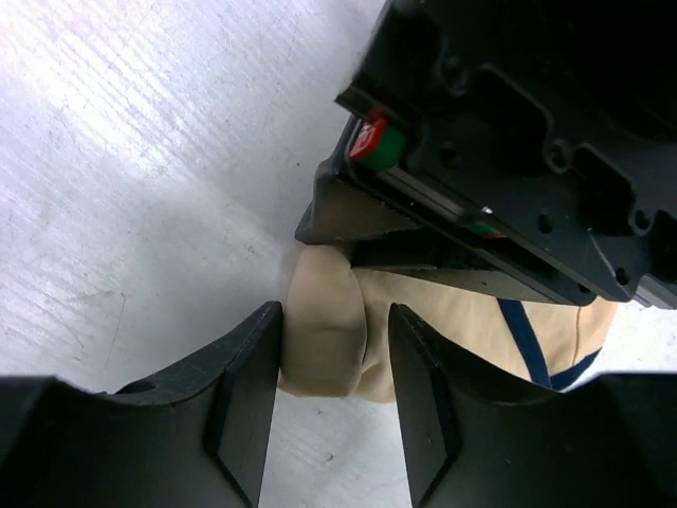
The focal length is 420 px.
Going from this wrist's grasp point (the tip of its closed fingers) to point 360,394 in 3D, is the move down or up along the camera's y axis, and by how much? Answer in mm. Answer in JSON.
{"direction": "down", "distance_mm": 37}

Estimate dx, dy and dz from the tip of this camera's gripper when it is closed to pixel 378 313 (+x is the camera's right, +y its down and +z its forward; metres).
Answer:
(0.019, 0.004, 0.009)

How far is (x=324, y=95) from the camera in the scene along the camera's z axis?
0.153m

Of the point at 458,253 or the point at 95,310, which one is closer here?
the point at 458,253

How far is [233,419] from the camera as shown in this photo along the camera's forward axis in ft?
0.258

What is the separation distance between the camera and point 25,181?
12.1 cm

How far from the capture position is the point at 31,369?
125mm

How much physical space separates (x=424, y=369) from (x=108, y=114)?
118mm

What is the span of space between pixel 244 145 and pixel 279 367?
0.077 m

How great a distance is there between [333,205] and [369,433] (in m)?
0.121

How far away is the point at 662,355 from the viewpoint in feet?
0.797

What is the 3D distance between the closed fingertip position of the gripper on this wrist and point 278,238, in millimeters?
30

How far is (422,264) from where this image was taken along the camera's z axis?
10.3cm

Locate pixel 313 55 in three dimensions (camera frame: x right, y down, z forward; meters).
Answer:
(-0.008, -0.071, 0.150)

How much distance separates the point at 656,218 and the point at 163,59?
5.42 inches

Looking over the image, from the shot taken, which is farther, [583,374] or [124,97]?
[583,374]

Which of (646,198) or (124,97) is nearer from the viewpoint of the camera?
(646,198)

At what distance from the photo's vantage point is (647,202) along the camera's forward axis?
0.065 m

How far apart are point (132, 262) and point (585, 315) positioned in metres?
0.197

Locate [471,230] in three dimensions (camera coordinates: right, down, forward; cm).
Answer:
(2.3, -0.4, 7.0)

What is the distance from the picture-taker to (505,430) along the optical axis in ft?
0.158

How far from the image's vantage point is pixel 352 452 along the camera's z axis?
17.0 cm

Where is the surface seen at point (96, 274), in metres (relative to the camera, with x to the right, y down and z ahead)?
(-0.075, 0.007, 0.130)

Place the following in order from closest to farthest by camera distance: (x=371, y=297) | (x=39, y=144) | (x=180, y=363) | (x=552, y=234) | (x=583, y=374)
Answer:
(x=552, y=234), (x=180, y=363), (x=39, y=144), (x=371, y=297), (x=583, y=374)

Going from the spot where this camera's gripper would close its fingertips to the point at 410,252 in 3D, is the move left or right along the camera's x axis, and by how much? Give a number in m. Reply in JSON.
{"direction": "right", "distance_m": 0.023}

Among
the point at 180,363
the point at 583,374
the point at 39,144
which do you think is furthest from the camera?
the point at 583,374

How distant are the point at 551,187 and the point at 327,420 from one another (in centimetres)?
13.2
